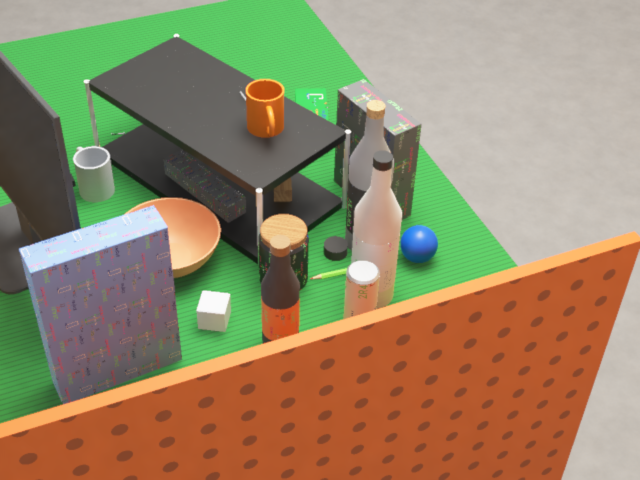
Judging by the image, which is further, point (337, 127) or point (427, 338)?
point (337, 127)

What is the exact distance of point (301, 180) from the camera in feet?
6.252

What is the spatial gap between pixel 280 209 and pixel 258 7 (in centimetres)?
76.0

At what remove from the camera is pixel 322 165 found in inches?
77.47

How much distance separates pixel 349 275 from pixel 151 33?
1.020 metres

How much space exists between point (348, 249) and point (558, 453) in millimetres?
524

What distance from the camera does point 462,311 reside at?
53.78 inches

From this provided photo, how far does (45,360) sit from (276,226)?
431mm

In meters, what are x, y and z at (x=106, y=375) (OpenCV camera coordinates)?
(-0.329, 0.209, 1.530)

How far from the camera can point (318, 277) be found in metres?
1.731

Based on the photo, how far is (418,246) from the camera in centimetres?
172.7

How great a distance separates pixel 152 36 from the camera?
7.539 feet

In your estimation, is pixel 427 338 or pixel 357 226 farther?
pixel 357 226

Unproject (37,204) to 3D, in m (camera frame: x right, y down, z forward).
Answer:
(-0.448, -0.056, 1.572)

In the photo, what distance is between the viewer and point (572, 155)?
309.7 centimetres

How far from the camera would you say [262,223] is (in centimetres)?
166.2

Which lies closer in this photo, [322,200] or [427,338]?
[427,338]
